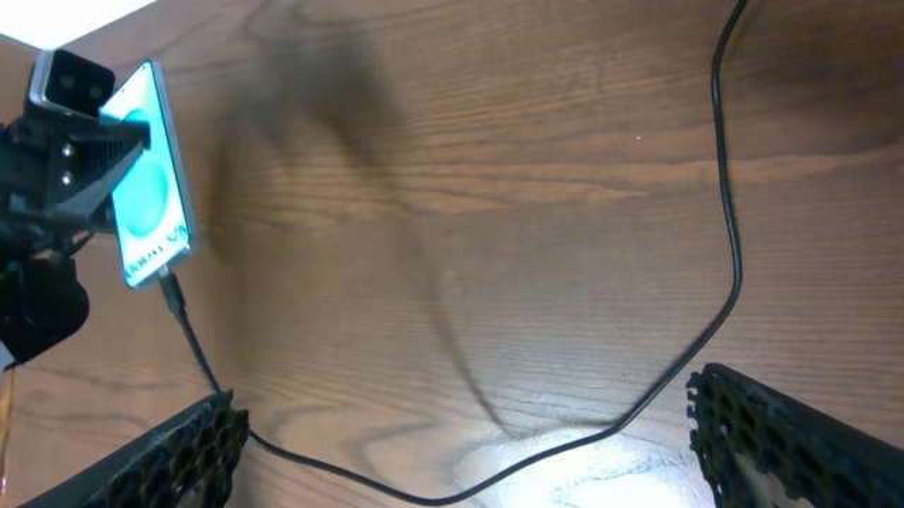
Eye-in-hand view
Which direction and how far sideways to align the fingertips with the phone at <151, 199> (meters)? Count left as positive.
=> 0.187
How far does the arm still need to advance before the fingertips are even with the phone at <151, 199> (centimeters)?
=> 20.0
